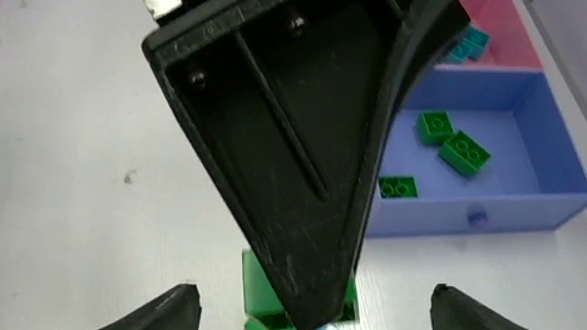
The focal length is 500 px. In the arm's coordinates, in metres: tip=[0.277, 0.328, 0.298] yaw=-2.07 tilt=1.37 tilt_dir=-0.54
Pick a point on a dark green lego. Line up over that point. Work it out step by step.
Dark green lego: pixel (394, 187)
Spot straight below the gripper: (313, 295)
Error right in the image ≈ 0.130 m
Error up in the image ≈ 0.227 m
Image right, in the arm's axes = (cos(yaw), sin(yaw)) = (cos(-2.07), sin(-2.07)) = (-0.479, -0.878)
Image up, in the arm's axes = (-sin(yaw), cos(yaw)) = (0.878, -0.479)
Move = error right · image right + error up · image up = 0.130 · (-0.479, -0.878) + 0.227 · (0.878, -0.479) = (0.137, -0.223) m
New position = tip + move = (0.277, 0.328) + (0.137, -0.223) = (0.414, 0.105) m
Distance to move = √(0.137² + (-0.223)²) = 0.262 m
Lined up to begin with (within 0.02 m)? 0.262 ≥ 0.02, so no
